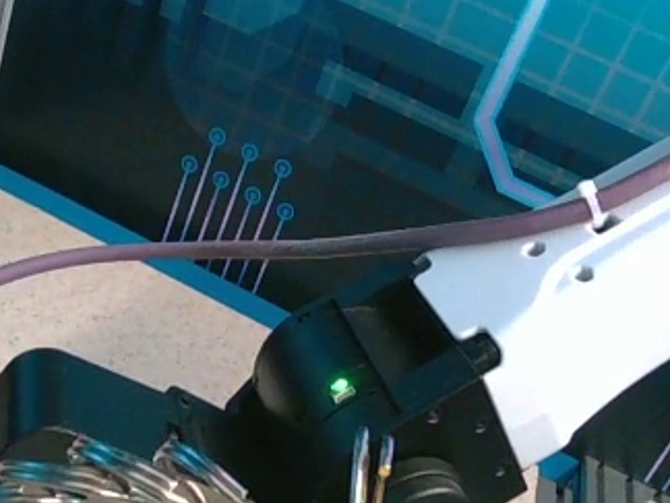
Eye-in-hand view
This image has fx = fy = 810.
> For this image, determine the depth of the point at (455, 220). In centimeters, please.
74.9 cm
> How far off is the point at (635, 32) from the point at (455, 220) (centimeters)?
22.2 cm
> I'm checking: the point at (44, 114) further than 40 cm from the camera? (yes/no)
yes
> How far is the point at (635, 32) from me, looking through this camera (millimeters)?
660 mm
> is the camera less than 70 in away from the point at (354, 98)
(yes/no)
yes
